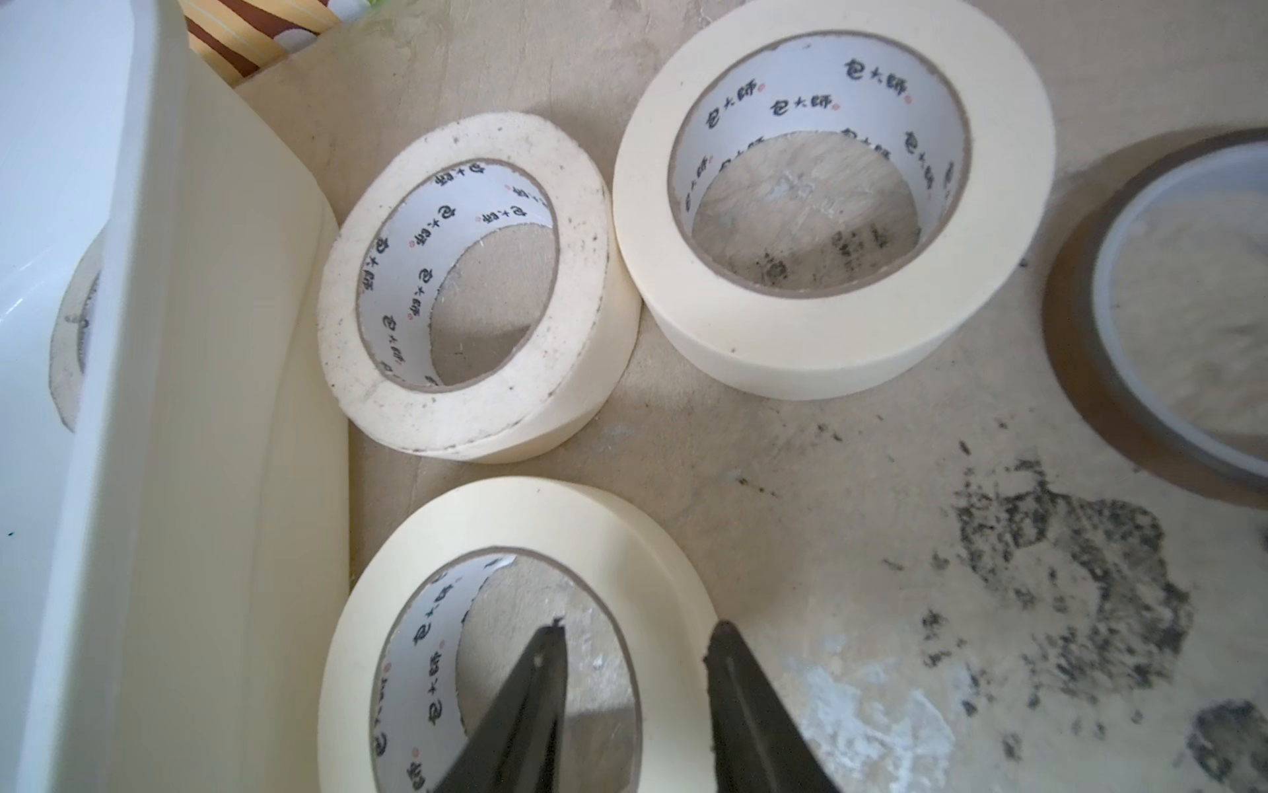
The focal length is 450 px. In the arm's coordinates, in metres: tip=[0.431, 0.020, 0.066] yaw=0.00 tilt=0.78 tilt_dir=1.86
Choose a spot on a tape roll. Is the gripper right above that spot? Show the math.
Tape roll: pixel (495, 172)
Going straight down, the gripper lands at: (652, 633)
Gap right in the image ~ -0.058 m
Gap up in the image ~ 0.139 m
Image right, in the arm's axes = (cos(yaw), sin(yaw)) = (cos(0.00), sin(0.00)) = (1.000, 0.000)
Image up, in the arm's axes = (-sin(yaw), cos(yaw)) = (0.000, 1.000)
Move = gap right * image right + gap up * image up = -0.058 * (1.000, 0.000) + 0.139 * (0.000, 1.000) = (-0.058, 0.139) m
New position = tip + move = (0.431, 0.020) + (-0.058, 0.139) = (0.373, 0.159) m
Distance to move = sqrt((-0.058)**2 + 0.139**2) = 0.151 m
Lined up (within 0.02 m)? 0.151 >= 0.02, so no
